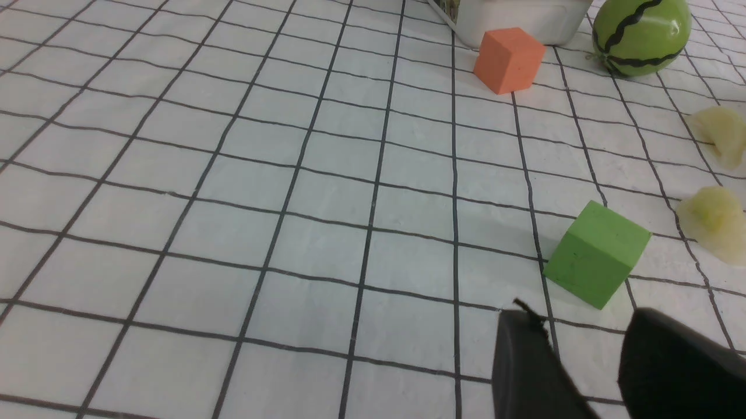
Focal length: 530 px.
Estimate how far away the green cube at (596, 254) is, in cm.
28.3
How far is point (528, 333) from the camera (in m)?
0.102
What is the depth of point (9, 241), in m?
0.245
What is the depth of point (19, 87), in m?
0.328
